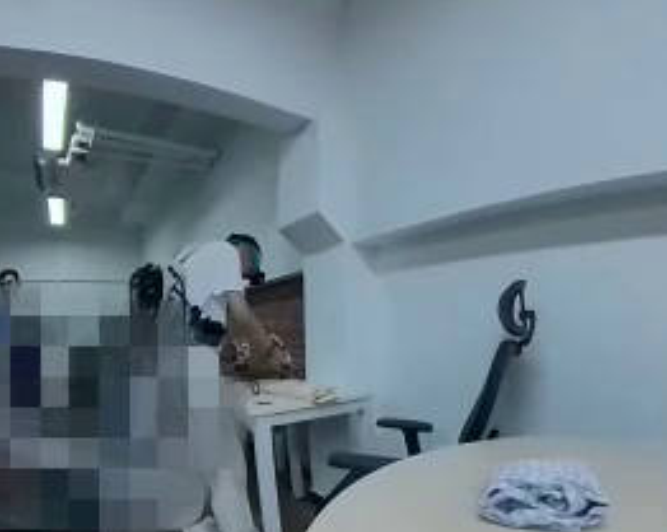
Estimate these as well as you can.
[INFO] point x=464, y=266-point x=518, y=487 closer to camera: point x=518, y=487
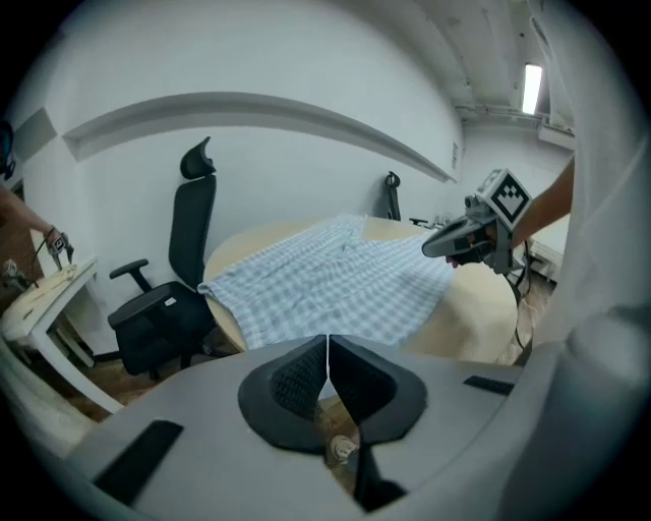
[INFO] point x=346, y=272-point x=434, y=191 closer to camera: point x=346, y=272
